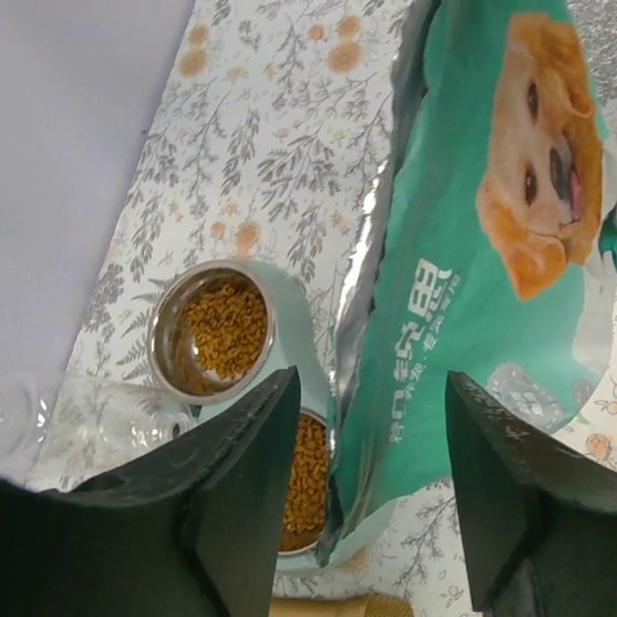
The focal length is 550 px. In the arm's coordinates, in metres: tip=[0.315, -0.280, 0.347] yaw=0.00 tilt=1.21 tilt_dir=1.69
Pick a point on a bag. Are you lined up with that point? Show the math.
Bag: pixel (478, 298)
Where the gripper would land if lowered straight down: (369, 383)
Offset right in the picture ~ 0.024 m
Offset up in the picture ~ 0.040 m
Picture right, in the arm's axes = (cos(yaw), sin(yaw)) = (cos(0.00), sin(0.00)) = (1.000, 0.000)
Picture up, in the arm's axes = (-sin(yaw), cos(yaw)) = (0.000, 1.000)
Move = offset right * picture right + offset up * picture up = 0.024 * (1.000, 0.000) + 0.040 * (0.000, 1.000) = (0.024, 0.040) m
New position = tip + move = (0.315, -0.280) + (0.024, 0.040) = (0.339, -0.240) m
Distance to move = sqrt(0.024**2 + 0.040**2) = 0.047 m
Lined up (within 0.02 m)? 0.047 >= 0.02, so no
